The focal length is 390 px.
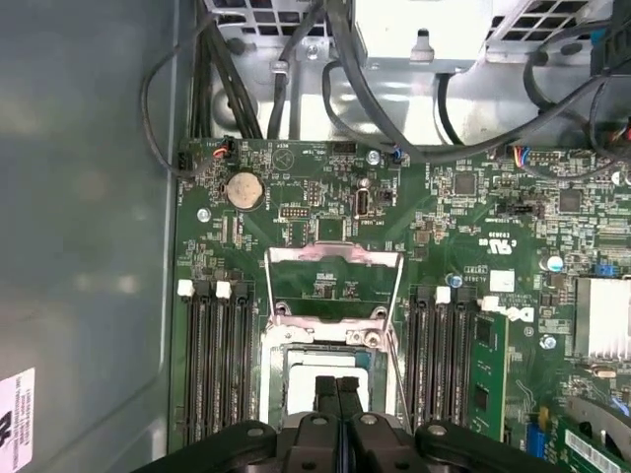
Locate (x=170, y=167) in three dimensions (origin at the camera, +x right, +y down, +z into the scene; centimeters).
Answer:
(-7.2, -3.7, 19.6)

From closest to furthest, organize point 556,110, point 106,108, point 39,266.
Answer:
point 39,266, point 106,108, point 556,110

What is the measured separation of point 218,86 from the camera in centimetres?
23.9

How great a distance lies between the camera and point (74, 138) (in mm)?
135

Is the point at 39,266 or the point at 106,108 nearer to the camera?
the point at 39,266

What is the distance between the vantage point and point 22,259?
0.375ft

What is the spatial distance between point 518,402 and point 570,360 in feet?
0.122

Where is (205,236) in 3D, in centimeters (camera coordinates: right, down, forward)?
(-6.1, -0.2, 22.3)

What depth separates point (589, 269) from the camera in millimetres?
214

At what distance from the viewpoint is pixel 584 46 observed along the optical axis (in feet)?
0.730

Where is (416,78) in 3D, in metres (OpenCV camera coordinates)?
(0.062, -0.097, 0.232)

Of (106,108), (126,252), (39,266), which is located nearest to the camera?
(39,266)

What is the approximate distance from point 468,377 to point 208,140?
0.643 ft

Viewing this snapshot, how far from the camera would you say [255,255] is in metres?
0.222

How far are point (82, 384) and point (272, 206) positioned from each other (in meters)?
0.123

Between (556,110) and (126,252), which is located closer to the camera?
(126,252)

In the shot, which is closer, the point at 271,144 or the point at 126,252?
the point at 126,252

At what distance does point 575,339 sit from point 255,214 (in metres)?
0.190

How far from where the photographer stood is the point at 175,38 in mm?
215

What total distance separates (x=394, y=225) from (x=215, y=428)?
0.500ft

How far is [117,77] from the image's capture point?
0.163 meters

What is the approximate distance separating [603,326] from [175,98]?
262mm

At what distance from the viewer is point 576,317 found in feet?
0.702
